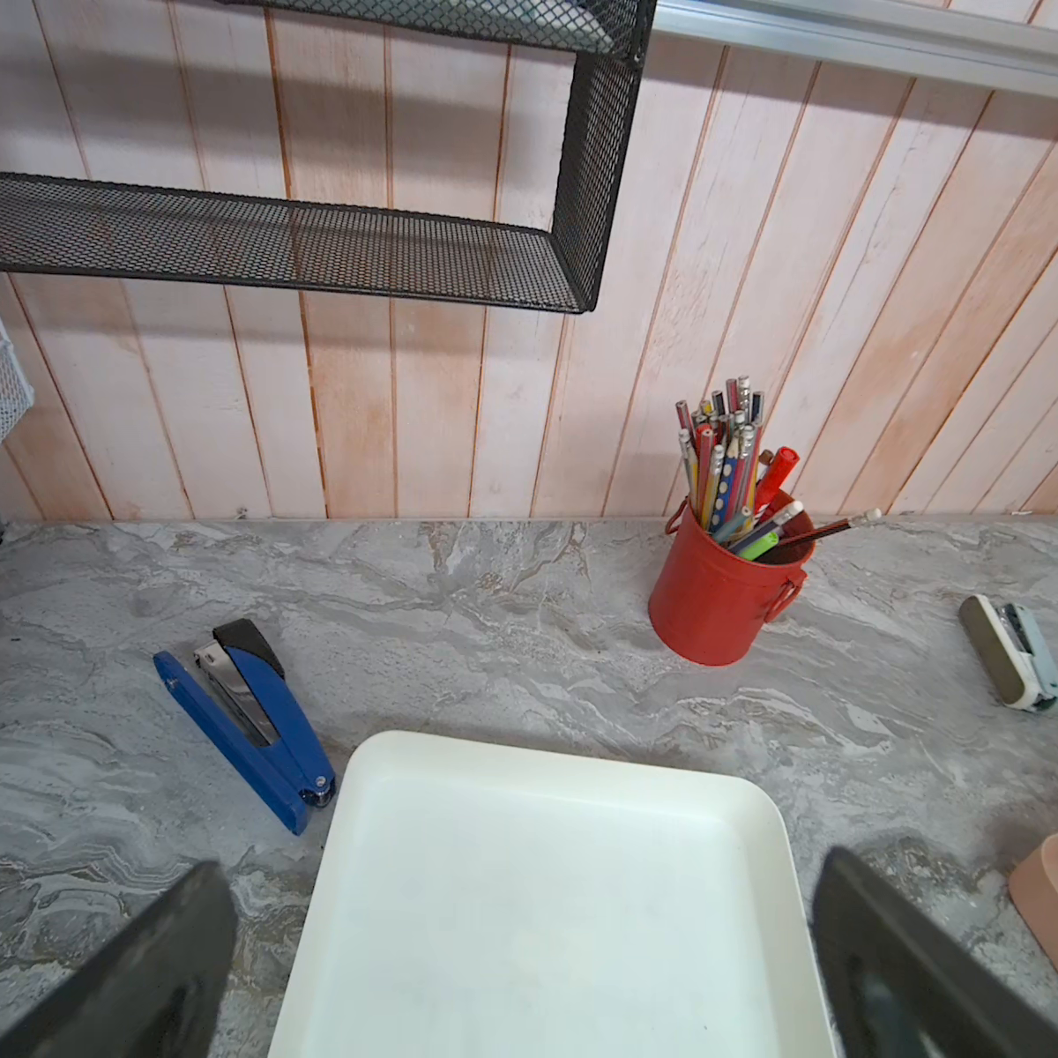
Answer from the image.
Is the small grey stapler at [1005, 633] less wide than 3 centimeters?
no
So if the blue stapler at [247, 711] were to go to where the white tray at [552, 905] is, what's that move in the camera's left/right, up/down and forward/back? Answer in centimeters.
right: 19.6, then down: 9.5, then back: 4.0
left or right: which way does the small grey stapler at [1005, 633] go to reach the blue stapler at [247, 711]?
left
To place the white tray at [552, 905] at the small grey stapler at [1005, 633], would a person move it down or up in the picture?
up
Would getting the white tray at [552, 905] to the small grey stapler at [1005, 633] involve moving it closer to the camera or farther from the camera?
farther
